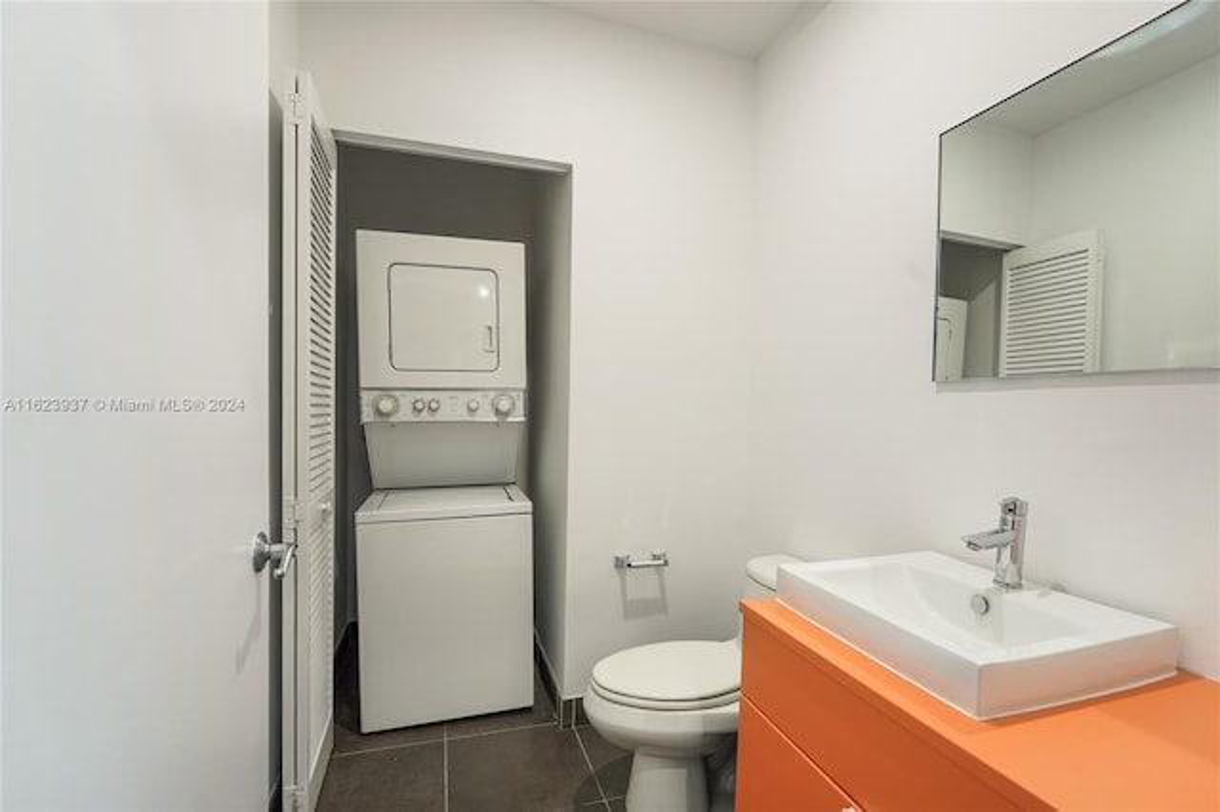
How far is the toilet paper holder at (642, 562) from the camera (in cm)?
203.1
